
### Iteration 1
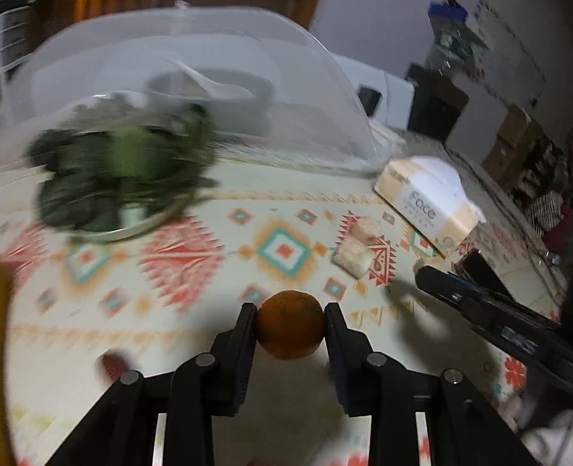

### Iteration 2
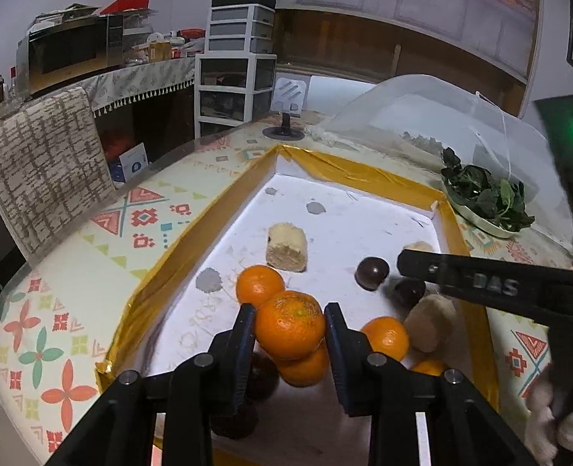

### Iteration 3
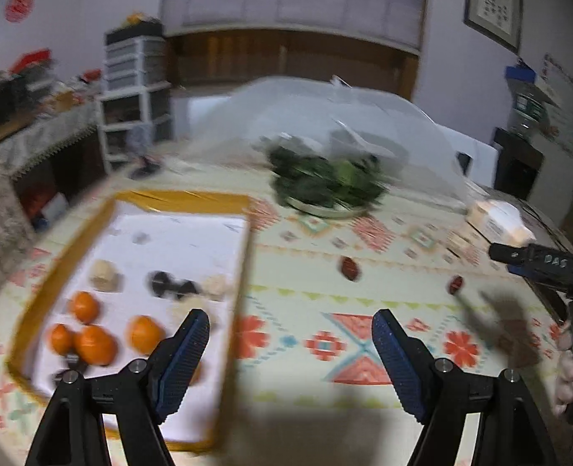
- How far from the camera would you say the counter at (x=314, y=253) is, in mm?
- 341 millimetres
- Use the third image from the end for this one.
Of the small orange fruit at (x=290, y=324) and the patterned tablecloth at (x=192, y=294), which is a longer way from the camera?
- the patterned tablecloth
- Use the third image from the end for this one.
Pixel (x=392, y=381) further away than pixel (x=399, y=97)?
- no
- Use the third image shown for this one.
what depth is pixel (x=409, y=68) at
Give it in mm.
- 1173 millimetres
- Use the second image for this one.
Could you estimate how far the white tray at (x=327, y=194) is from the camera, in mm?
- 316 millimetres
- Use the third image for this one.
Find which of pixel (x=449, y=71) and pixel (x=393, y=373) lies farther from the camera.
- pixel (x=449, y=71)
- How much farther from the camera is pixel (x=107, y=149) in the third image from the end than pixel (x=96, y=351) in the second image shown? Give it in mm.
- 50 millimetres
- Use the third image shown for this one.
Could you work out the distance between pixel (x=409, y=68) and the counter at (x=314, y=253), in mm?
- 1474 millimetres
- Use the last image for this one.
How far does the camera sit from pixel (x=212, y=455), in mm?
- 135 millimetres
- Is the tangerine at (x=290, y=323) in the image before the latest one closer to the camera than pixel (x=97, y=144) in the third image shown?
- yes
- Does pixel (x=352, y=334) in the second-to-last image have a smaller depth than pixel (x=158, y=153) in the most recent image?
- yes
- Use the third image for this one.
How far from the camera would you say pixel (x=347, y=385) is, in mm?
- 196 millimetres
